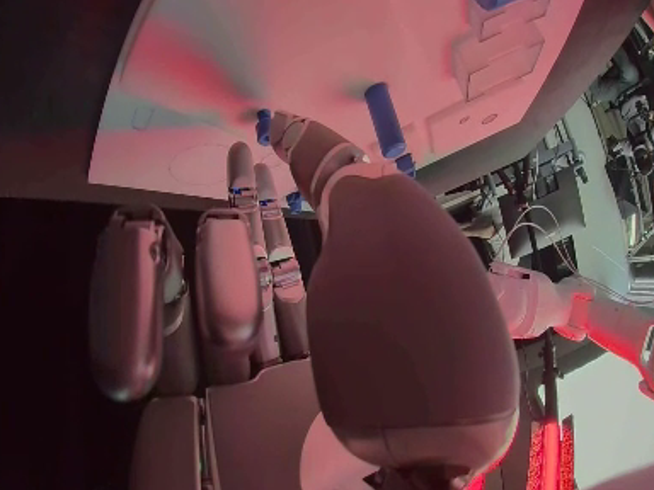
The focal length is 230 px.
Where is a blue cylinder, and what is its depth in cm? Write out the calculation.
Position in the image: (389, 135)
Opposite edges: (374, 86), (396, 157)
Span in pixels = √((396 − 374)² + (157 − 86)²) = 74 px
Actual span ≈ 4.2 cm
Depth = focal length × actual span ÷ span in pixels = 230 × 4.2 ÷ 74 = 13.1 cm
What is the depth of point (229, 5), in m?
0.076
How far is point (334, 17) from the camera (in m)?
0.097
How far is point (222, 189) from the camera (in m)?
0.233
